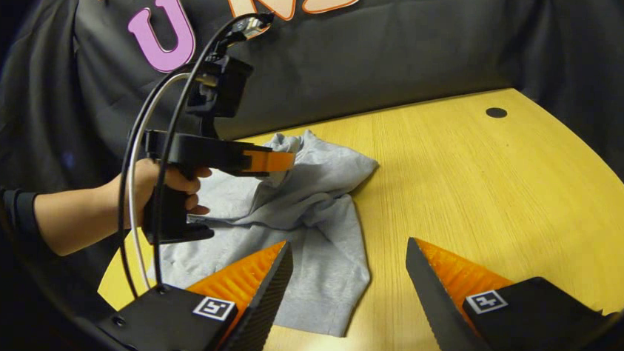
Operator: Where along the depth axis is point (471, 214), counting from the camera in cm? Roughly is fine.
Robot: 26
Operator: Give me the difference in range between point (381, 73) and point (519, 141), the first being farther. Measure in cm. Roughly is fine.
Robot: 19
Operator: What distance is point (444, 263) from the camera at in cm? Roughly is fine.
Robot: 11
Operator: What distance is point (278, 221) from the camera at in cm? Roughly is fine.
Robot: 34
